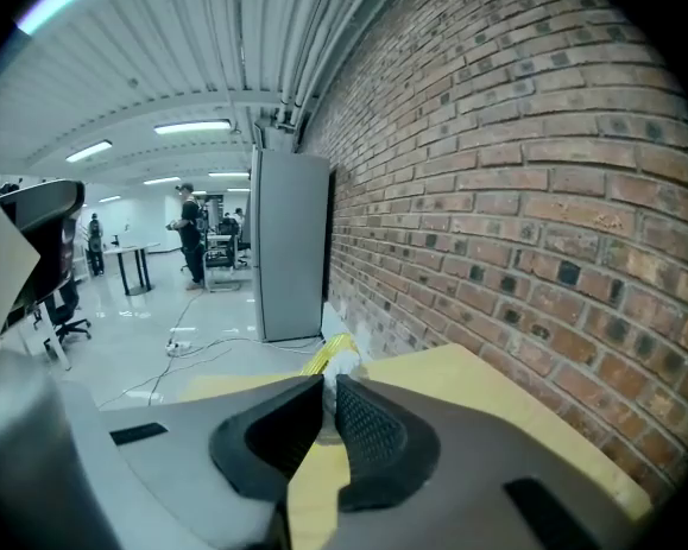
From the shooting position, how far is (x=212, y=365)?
1029mm

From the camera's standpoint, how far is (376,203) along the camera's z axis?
828 millimetres

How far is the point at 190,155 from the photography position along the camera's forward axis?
9.401 ft

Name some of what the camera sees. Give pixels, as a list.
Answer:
- wrapper (332,354)

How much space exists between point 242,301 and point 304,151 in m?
2.443

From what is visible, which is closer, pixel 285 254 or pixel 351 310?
pixel 351 310

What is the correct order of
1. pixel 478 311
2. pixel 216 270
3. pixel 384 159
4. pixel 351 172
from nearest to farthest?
pixel 478 311 < pixel 384 159 < pixel 351 172 < pixel 216 270

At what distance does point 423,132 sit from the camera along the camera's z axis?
51.9cm

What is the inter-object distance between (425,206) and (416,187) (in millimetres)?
88

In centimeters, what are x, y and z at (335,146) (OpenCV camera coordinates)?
(-5.4, -103.9, 129.4)

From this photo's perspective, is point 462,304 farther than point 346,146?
No

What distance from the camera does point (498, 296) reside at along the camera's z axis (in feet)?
1.155

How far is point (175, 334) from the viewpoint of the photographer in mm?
1241

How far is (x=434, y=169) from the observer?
50.6cm

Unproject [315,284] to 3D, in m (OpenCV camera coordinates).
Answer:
(-0.233, 0.078, 1.450)

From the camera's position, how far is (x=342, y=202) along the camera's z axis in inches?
47.04

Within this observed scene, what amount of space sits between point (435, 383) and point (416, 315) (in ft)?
1.097

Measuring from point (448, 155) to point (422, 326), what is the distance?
550 millimetres
